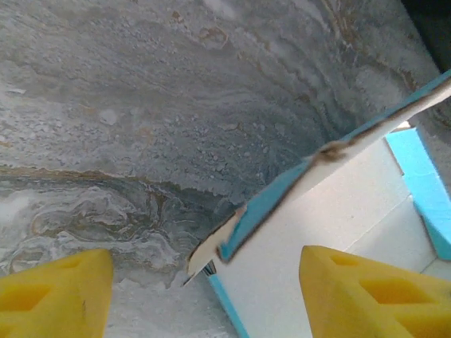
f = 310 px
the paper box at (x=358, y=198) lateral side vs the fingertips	Right.
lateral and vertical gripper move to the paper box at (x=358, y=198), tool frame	0.129 m right / 0.078 m down.
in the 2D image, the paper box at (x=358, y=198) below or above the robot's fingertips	Above.
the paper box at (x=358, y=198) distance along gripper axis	0.148 m.
